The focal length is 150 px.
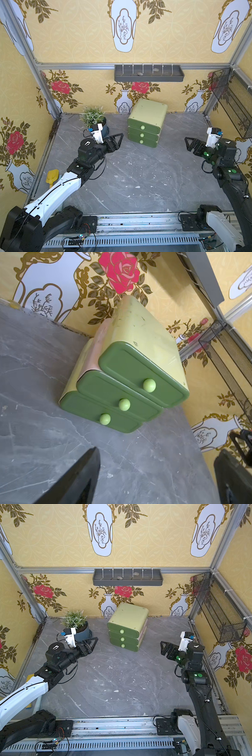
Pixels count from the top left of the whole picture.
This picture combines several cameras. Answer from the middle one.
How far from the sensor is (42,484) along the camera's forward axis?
0.28 meters

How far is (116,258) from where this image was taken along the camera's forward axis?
1.352ft

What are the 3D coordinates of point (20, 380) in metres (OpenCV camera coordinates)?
(-0.205, 0.003, 0.350)

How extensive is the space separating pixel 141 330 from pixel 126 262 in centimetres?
26.0

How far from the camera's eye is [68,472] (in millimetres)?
81

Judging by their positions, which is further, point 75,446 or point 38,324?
point 38,324

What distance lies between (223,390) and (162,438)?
0.41 meters

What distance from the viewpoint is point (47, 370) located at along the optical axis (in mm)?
399

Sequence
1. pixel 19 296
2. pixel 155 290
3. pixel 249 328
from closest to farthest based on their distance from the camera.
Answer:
pixel 19 296
pixel 155 290
pixel 249 328

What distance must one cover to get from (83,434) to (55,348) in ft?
0.74

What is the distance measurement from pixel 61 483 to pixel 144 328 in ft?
0.91

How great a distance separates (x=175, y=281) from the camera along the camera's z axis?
0.50 metres

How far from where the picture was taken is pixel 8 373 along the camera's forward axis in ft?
1.12

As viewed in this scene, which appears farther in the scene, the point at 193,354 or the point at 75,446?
the point at 193,354

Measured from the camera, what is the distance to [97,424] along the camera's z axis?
1.316ft

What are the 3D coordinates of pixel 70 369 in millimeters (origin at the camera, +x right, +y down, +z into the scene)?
(-143, -23, 440)

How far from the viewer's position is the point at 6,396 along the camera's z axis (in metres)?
0.32
